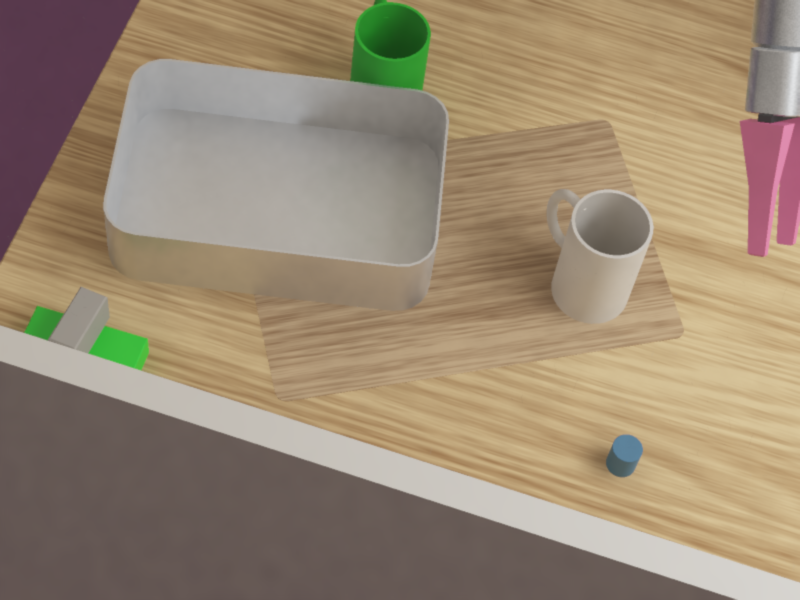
In this image, the depth of the cylinder located at (624,455) is roughly 149 centimetres.
The actual distance between the mug located at (589,271) and the cylinder located at (624,455) is close to 17 centimetres.
From the viewpoint of this photo, the block located at (82,321) is 147 centimetres away.
